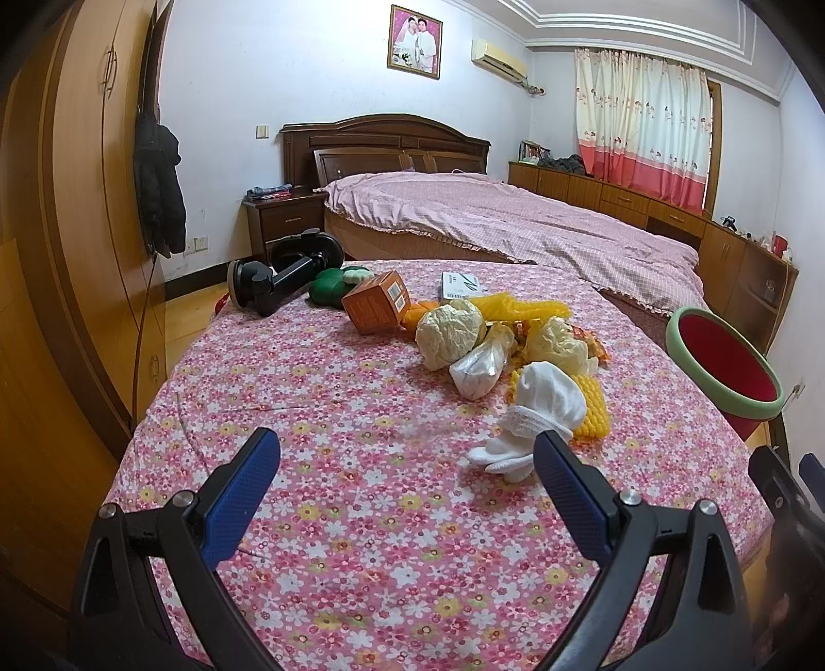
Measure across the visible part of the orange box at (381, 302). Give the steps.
True span ≈ 6.4 cm
Endpoints: (350, 319), (407, 290)
Span in the image = √((407 − 350)² + (319 − 290)²) = 64 px
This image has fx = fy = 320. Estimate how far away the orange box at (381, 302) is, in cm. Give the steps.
Distance from the camera = focal length × true span / span in the image = 320 × 6.4 / 64 = 32.0 cm
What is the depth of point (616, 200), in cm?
237.4
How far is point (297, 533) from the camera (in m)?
0.146
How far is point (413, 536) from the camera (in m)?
0.151
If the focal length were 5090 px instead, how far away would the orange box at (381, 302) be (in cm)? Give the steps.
Distance from the camera = focal length × true span / span in the image = 5090 × 6.4 / 64 = 509.0 cm
